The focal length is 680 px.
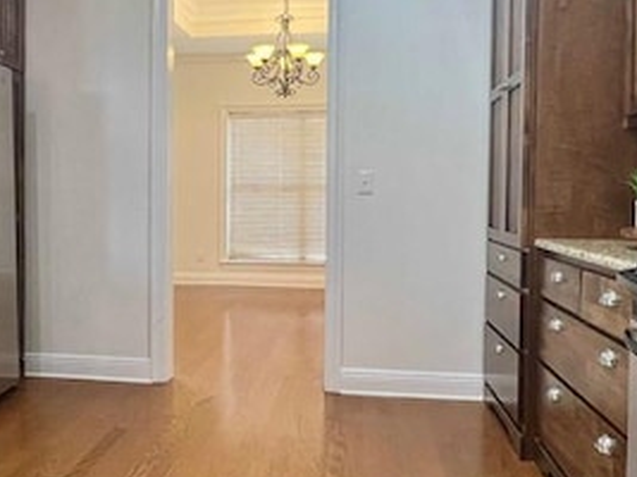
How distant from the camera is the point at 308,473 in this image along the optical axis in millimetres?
2624

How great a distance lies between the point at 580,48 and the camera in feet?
8.72

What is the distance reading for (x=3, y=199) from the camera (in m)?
3.25

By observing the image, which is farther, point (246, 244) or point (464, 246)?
point (246, 244)

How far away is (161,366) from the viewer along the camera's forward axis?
378cm

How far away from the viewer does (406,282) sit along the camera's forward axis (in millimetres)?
3638

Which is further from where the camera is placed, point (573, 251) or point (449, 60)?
point (449, 60)

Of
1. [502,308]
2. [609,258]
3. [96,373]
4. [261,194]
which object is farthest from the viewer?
[261,194]

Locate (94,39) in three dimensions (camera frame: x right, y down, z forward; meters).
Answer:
(-1.27, -1.12, 3.66)

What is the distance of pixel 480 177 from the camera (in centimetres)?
357

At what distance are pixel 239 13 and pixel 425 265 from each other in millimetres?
3936

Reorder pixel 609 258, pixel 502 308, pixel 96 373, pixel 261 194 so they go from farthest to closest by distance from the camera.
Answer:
pixel 261 194 → pixel 96 373 → pixel 502 308 → pixel 609 258

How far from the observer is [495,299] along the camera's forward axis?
3.30 metres

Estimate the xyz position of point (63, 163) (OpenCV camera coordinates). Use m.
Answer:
(-1.45, -0.43, 3.71)

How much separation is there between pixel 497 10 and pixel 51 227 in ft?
8.63

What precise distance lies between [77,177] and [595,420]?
284cm

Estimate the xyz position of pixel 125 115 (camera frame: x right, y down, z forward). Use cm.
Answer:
(-109, -69, 367)

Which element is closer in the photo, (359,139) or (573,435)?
(573,435)

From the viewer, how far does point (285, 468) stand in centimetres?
266

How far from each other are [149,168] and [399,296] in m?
1.53

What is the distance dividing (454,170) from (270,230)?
418 cm

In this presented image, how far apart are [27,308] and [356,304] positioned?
6.10ft

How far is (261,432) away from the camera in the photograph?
303 centimetres
